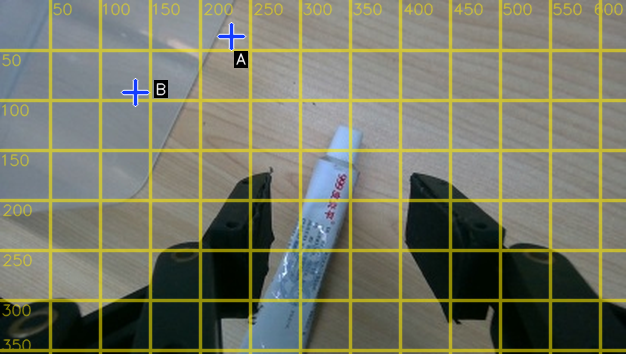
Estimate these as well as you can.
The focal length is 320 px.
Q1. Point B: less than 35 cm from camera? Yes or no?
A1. yes

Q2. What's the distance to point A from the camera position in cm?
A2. It's 17.8 cm away.

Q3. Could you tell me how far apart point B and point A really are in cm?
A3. Close to 6.3 cm.

